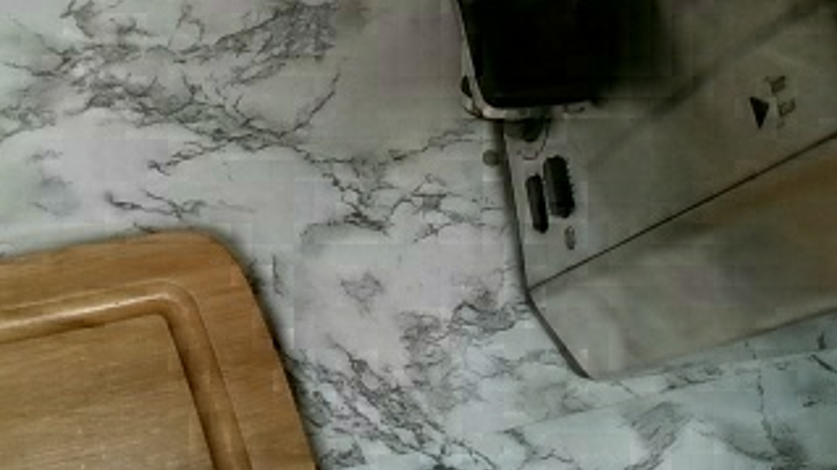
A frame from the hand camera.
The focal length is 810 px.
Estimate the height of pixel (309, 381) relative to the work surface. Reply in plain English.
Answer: Its height is 0 millimetres.
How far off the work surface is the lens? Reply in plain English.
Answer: The camera is at 258 millimetres.
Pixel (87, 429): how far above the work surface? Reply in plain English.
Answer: It's 19 millimetres up.
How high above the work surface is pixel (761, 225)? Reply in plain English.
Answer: Its height is 128 millimetres.
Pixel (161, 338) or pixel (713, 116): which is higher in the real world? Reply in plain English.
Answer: It's pixel (713, 116).
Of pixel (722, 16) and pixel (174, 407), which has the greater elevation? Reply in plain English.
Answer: Pixel (722, 16) is higher.
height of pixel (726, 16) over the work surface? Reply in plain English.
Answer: It's 140 millimetres up.
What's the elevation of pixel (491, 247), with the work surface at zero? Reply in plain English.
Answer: Its height is 0 millimetres.
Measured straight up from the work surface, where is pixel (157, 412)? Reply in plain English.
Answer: It's 19 millimetres up.
